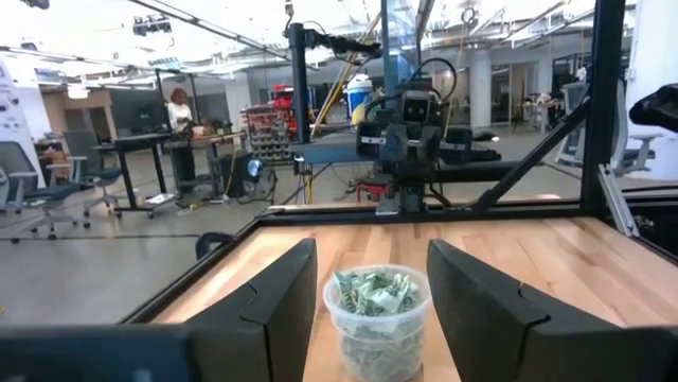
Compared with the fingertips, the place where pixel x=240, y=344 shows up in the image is lower.
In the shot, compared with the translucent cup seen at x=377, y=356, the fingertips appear higher.
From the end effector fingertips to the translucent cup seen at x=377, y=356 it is 0.212 m.
